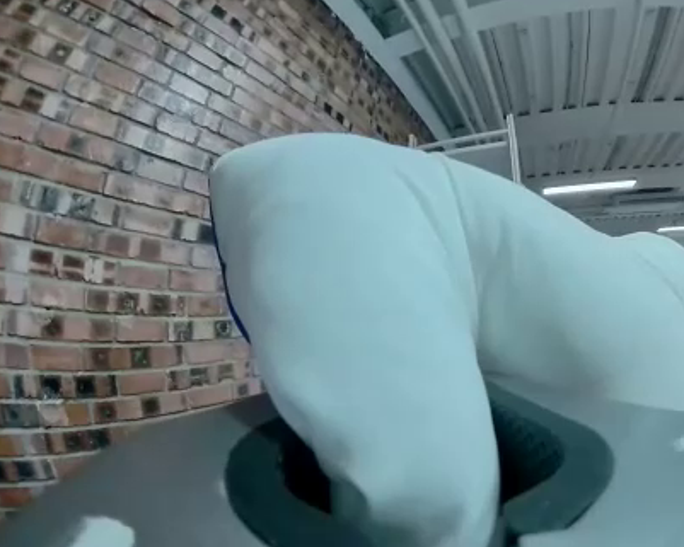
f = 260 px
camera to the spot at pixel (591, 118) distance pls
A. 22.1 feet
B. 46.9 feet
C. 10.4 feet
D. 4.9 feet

D

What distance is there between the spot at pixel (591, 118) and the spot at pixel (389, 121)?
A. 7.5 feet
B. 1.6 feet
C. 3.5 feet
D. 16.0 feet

A

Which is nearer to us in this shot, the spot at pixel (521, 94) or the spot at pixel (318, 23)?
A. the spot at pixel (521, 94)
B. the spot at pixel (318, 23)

B

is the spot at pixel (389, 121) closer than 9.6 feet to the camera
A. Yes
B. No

A

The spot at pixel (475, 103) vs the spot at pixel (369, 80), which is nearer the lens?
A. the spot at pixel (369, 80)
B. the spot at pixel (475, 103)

A

